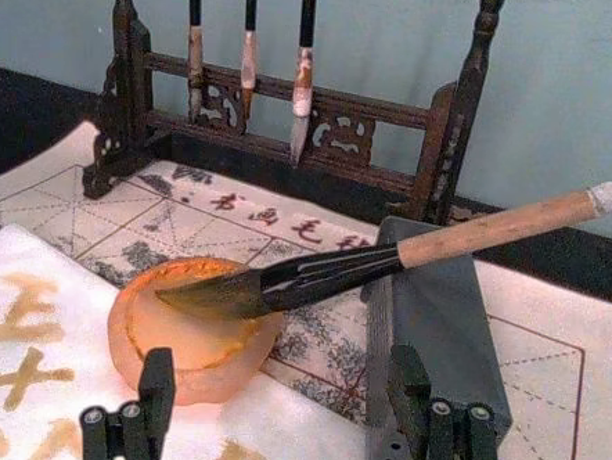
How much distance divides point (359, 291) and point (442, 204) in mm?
74

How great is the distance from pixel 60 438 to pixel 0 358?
0.213 feet

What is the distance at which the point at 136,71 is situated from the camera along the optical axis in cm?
39.9

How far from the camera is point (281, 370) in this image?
0.965ft

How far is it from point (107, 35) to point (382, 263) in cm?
46.3

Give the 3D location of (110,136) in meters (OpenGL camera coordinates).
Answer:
(-0.154, 0.073, -0.413)

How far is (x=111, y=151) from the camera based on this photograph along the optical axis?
42.2cm

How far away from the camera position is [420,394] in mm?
152

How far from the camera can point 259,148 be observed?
38.7 cm

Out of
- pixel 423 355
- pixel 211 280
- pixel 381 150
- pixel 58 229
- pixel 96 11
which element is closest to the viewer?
pixel 423 355

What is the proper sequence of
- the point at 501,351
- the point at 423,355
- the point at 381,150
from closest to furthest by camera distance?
1. the point at 423,355
2. the point at 501,351
3. the point at 381,150

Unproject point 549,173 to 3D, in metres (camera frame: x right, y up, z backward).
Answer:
(0.188, 0.044, -0.437)

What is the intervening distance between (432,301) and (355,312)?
3.33 inches

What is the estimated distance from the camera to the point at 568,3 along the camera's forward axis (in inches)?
14.76

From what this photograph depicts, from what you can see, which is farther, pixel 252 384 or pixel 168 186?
pixel 168 186

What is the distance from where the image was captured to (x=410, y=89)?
0.452 m

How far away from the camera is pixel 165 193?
0.435 meters

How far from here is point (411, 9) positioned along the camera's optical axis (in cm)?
42.0

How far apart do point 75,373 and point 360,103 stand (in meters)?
0.228

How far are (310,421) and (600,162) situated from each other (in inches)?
11.69

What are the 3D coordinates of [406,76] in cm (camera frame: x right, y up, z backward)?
(8.2, 12.6, -44.9)

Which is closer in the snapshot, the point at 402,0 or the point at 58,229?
the point at 58,229

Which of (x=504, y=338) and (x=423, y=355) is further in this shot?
(x=504, y=338)
